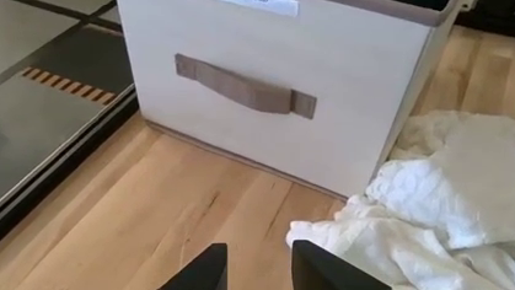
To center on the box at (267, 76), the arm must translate right.
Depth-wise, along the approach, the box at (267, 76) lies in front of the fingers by 0.263m.
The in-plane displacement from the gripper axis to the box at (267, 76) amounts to 0.031m right and 0.031m up.
